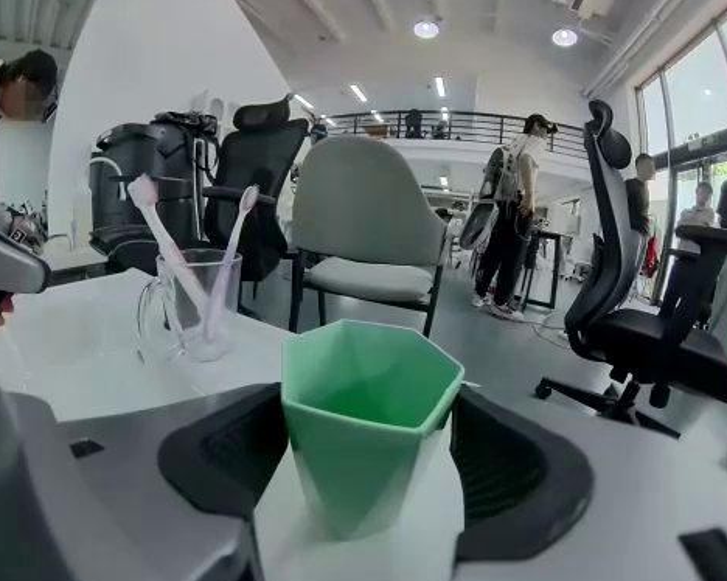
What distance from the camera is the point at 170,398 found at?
157 mm

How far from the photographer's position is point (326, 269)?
83.1 cm

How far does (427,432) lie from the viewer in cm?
6.1

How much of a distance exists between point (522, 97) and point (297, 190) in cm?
606.3

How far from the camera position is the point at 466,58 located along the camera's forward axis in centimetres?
345.8

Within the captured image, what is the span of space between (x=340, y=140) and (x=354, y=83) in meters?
6.083

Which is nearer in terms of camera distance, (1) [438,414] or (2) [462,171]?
(1) [438,414]

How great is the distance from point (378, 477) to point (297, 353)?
54mm

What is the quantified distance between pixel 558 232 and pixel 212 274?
2500 mm

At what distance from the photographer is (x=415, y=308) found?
74.3cm

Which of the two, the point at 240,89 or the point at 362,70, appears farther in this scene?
the point at 362,70

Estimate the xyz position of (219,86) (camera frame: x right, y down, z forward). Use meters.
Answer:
(-1.620, -2.223, 1.800)

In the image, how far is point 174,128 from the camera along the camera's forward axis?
832 mm

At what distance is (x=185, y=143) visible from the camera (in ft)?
2.984

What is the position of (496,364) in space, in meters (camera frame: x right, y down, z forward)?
(0.726, 0.418, 1.173)

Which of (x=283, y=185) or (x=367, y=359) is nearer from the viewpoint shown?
(x=367, y=359)

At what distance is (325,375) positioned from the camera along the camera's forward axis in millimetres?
103

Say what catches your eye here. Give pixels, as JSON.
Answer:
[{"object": "cup", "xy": [368, 423]}]
